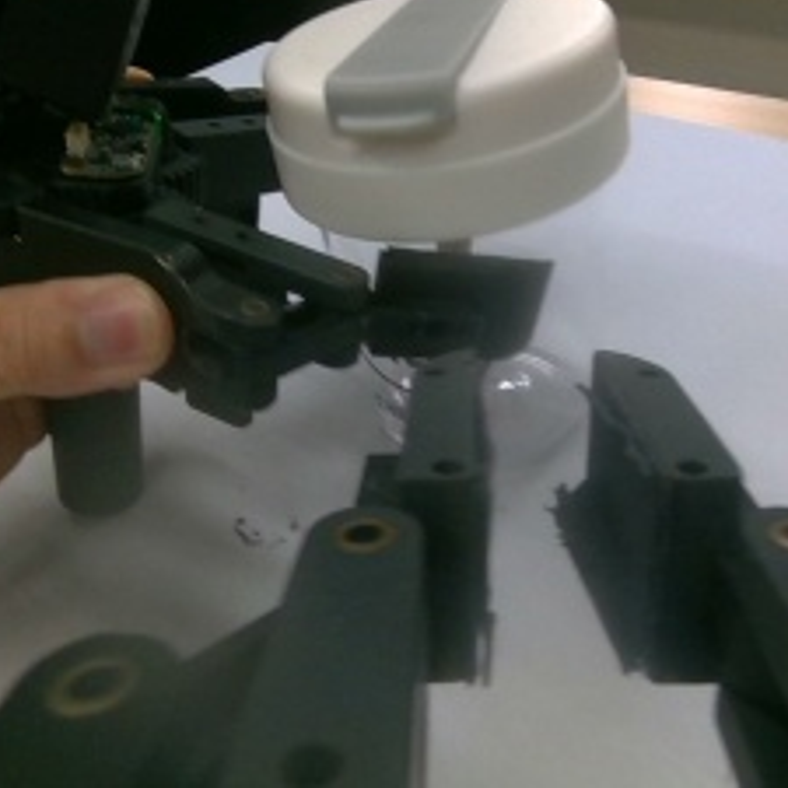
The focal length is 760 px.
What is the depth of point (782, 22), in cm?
132.3
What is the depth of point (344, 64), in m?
0.15
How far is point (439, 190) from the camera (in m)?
0.15
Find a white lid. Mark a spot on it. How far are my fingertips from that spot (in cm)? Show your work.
Where the fingertips would meet: pixel (528, 411), depth ~ 11.2 cm
White lid: pixel (446, 85), depth ~ 13.8 cm
Forward = object depth - fingertip depth = 13.8 - 11.2 = 2.6 cm
Right of the fingertips ~ -1.3 cm
Down from the fingertips ~ -5.8 cm
Total distance = sqrt(forward**2 + right**2 + down**2) = sqrt(2.6**2 + (-1.3)**2 + (-5.8)**2) = 6.5 cm
